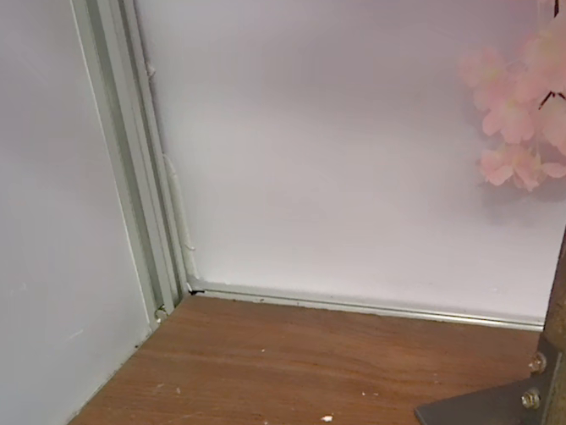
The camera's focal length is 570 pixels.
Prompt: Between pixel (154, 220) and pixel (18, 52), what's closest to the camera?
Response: pixel (18, 52)

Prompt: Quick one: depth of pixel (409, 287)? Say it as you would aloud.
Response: twenty inches

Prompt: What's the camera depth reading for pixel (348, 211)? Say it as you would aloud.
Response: twenty inches

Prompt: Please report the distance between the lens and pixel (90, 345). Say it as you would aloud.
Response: nineteen inches

